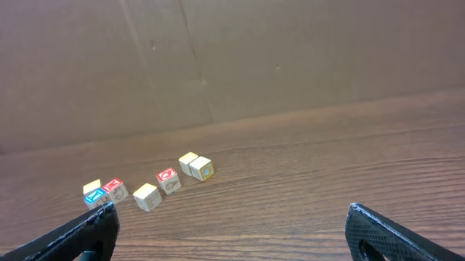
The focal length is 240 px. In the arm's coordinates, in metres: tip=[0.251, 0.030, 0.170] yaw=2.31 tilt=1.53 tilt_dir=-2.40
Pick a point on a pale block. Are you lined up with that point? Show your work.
Pale block: pixel (147, 196)
Spot straight below the gripper: below the picture
Offset right in the picture ≈ -0.171 m
Offset up in the picture ≈ 0.219 m
Picture right, in the arm's axes = (cos(yaw), sin(yaw)) = (cos(2.31), sin(2.31)) = (-0.674, 0.739)
Picture up, in the arm's axes = (-sin(yaw), cos(yaw)) = (-0.739, -0.674)
Move = offset right * picture right + offset up * picture up = -0.171 * (-0.674, 0.739) + 0.219 * (-0.739, -0.674) = (-0.047, -0.274) m
Goal = tip + move = (0.251, 0.030) + (-0.047, -0.274) = (0.204, -0.244) m
Distance to move = sqrt((-0.047)^2 + (-0.274)^2) = 0.278 m
Lined up (within 0.02 m)? 0.278 >= 0.02, so no
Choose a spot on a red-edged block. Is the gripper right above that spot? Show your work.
Red-edged block: pixel (115, 188)
Spot straight below the gripper: below the picture
Offset right in the picture ≈ -0.246 m
Offset up in the picture ≈ 0.254 m
Picture right, in the arm's axes = (cos(yaw), sin(yaw)) = (cos(2.31), sin(2.31)) = (-0.674, 0.739)
Picture up, in the arm's axes = (-sin(yaw), cos(yaw)) = (-0.739, -0.674)
Move = offset right * picture right + offset up * picture up = -0.246 * (-0.674, 0.739) + 0.254 * (-0.739, -0.674) = (-0.022, -0.353) m
Goal = tip + move = (0.251, 0.030) + (-0.022, -0.353) = (0.229, -0.323) m
Distance to move = sqrt((-0.022)^2 + (-0.353)^2) = 0.354 m
Lined up (within 0.02 m)? 0.354 >= 0.02, so no
